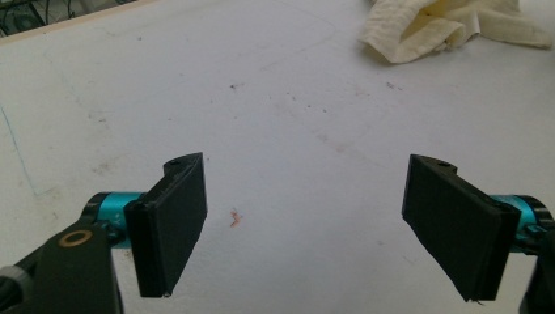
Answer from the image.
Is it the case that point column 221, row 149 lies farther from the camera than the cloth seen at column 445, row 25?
No.
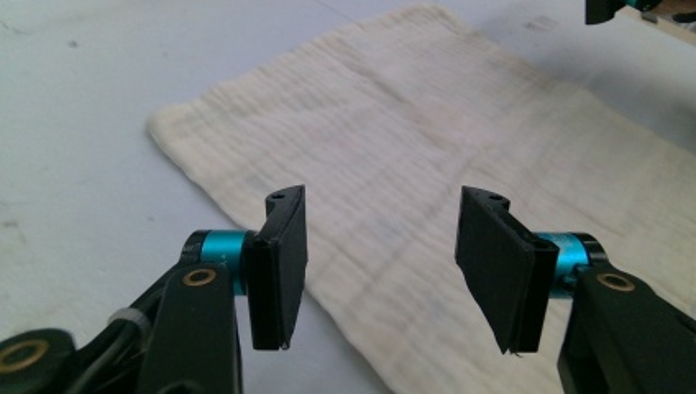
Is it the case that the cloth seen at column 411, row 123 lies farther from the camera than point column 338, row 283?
Yes.
